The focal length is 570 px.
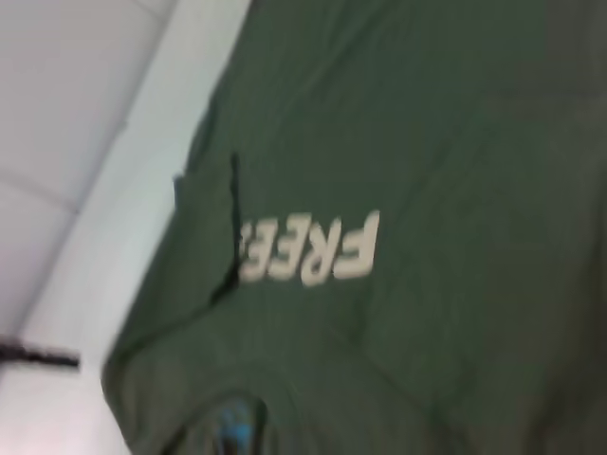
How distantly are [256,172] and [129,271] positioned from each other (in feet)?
0.75

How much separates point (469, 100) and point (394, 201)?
8.2 centimetres

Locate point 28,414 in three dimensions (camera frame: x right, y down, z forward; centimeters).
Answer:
(-34.0, 22.5, 70.4)

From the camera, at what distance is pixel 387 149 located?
1.381ft

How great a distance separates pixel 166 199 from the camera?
2.284ft

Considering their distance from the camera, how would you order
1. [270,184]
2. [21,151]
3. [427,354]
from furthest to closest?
[21,151] → [270,184] → [427,354]

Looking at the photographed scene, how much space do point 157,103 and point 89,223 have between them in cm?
20.9

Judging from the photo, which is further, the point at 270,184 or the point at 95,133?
the point at 95,133

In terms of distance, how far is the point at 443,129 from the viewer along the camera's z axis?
1.264 feet

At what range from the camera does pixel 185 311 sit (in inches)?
20.84

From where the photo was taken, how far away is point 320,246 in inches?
16.88

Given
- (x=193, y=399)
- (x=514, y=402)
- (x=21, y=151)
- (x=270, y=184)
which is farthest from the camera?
(x=21, y=151)

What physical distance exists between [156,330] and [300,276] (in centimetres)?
19.3

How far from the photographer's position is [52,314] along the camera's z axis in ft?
2.65

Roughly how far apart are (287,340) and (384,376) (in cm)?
9.7

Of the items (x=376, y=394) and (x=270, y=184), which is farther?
(x=270, y=184)

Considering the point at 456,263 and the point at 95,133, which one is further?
the point at 95,133

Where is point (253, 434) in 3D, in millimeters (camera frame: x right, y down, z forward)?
(-37, 137, 387)

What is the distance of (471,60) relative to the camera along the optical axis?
395 mm

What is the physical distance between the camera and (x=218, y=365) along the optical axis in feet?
1.49

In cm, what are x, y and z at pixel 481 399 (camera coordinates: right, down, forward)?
(8.3, 8.2, 27.9)

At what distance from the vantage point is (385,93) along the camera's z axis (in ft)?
1.49

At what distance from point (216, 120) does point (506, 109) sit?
40.2 cm
